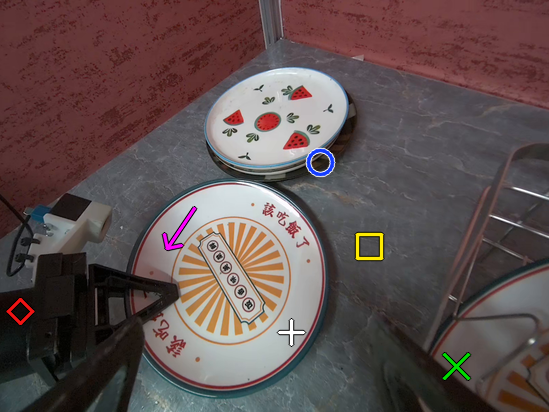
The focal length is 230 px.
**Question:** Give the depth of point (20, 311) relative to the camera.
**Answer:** 14.2 cm

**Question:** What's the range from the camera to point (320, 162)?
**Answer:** 29.9 cm

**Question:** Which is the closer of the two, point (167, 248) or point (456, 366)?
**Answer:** point (456, 366)

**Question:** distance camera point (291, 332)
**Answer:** 21.0 cm

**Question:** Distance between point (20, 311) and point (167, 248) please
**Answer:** 12.9 cm

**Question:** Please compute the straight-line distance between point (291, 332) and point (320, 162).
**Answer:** 18.5 cm

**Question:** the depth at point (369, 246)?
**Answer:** 25.8 cm

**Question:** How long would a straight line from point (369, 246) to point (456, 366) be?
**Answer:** 10.7 cm

